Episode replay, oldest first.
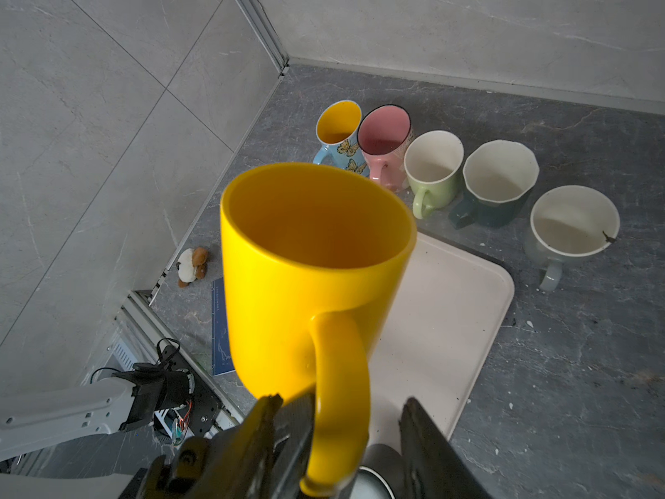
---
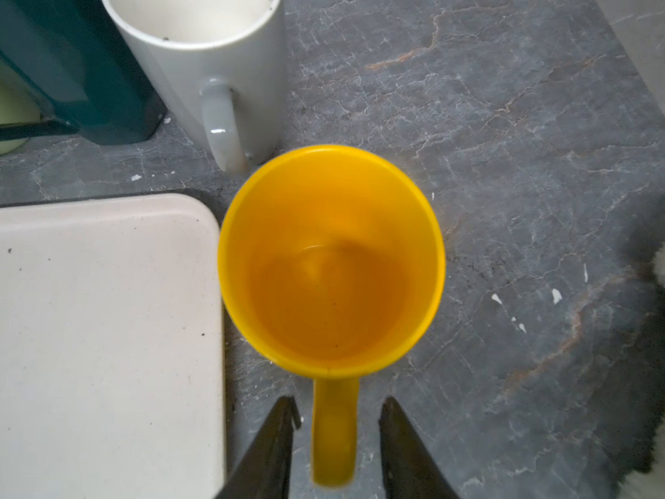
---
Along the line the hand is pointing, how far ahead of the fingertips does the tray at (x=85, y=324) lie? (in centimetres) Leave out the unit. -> 7.2
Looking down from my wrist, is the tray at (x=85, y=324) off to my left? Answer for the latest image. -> yes
